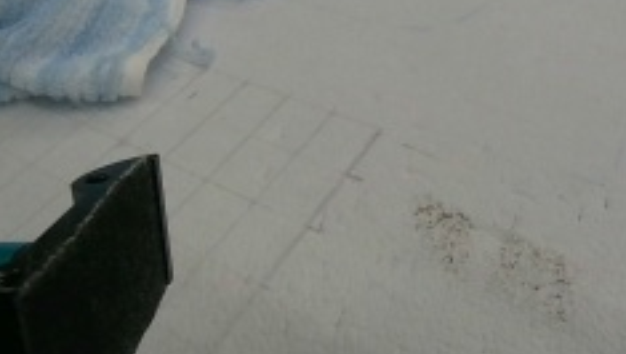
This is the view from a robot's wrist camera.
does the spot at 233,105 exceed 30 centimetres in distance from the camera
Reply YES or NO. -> NO
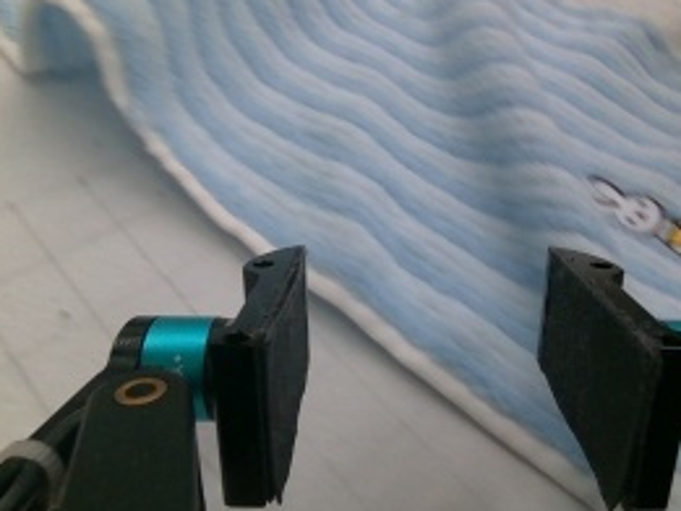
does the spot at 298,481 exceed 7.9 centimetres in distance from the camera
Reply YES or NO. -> YES
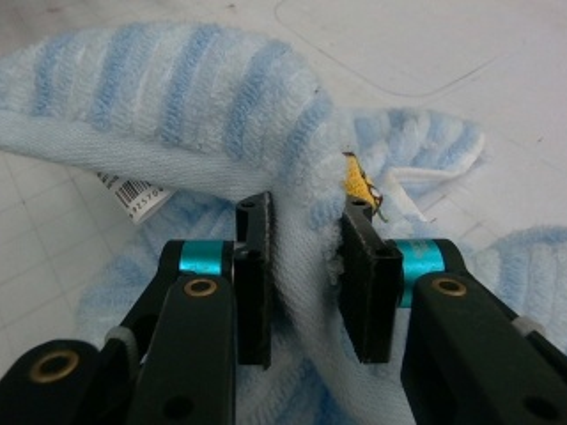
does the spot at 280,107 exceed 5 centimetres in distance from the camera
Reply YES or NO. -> YES
